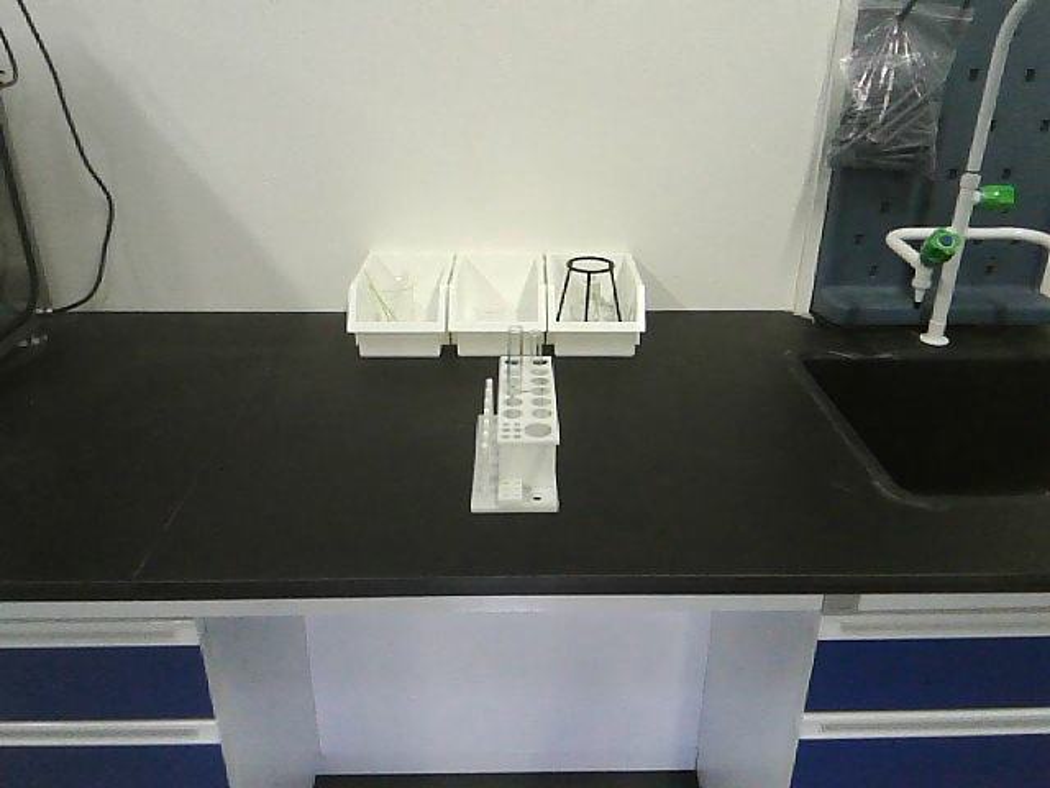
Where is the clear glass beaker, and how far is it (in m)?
(392, 276), 1.451 m
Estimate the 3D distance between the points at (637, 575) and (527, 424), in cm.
21.0
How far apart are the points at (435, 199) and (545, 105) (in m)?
0.25
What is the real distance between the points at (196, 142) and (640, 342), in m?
0.84
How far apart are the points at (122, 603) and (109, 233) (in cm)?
82.7
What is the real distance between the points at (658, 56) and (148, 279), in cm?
98.7
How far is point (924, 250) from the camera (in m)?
1.10
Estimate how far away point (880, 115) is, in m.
1.29
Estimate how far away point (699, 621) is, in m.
1.35
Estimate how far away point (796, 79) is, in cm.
134.8
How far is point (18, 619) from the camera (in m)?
0.88
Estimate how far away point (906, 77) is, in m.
1.29
